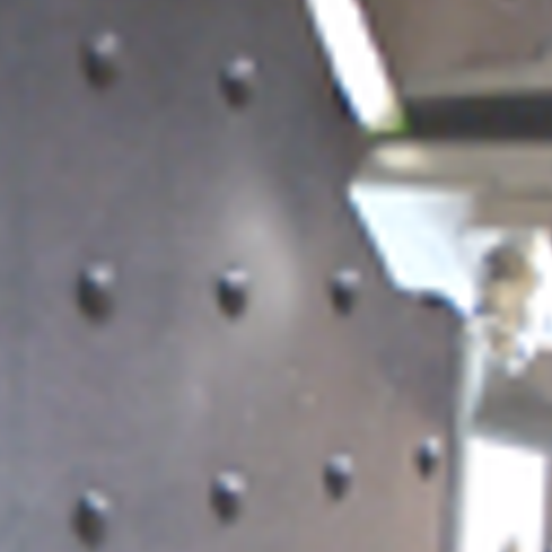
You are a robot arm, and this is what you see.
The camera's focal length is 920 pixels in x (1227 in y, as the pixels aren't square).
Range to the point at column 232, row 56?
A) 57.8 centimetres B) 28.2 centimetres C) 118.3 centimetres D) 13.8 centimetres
D) 13.8 centimetres
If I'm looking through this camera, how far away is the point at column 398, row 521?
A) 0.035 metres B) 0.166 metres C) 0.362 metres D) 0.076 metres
B) 0.166 metres
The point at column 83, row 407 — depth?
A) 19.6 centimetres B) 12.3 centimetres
B) 12.3 centimetres
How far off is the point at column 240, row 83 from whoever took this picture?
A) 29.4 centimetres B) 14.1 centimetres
B) 14.1 centimetres
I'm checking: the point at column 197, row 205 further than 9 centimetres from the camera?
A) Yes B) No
A) Yes
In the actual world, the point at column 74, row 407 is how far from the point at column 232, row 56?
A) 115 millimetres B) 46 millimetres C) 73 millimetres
B) 46 millimetres
